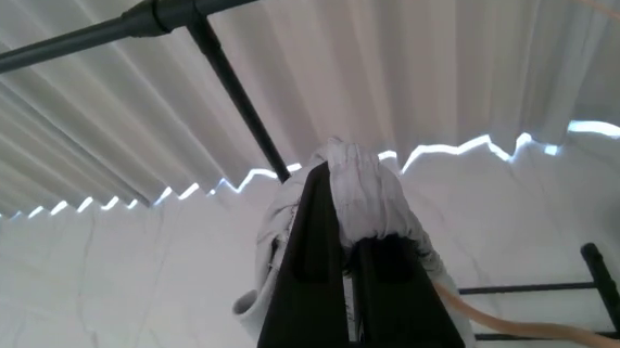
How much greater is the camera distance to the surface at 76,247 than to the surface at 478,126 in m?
Around 0.42 m deeper.

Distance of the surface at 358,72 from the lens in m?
1.23 m or so.

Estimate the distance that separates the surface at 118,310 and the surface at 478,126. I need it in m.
Roughly 1.72 m in a straight line.

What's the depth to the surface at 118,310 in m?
Around 1.53 m.

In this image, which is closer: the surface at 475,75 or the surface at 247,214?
Pretty sure it's the surface at 475,75.

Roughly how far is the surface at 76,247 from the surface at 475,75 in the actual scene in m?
Just about 2.03 m.

